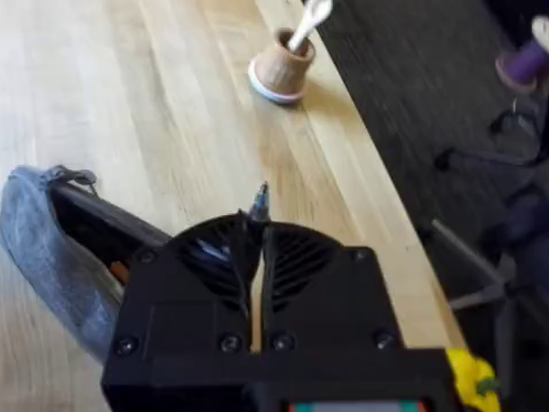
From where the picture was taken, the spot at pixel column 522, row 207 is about 109.9 cm away.
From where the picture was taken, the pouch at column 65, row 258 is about 28.5 cm away.
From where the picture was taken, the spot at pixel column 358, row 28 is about 202.2 cm away.
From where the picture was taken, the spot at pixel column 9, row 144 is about 39.8 cm away.
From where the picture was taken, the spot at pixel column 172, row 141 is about 47.2 cm away.
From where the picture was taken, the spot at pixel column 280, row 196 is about 49.1 cm away.
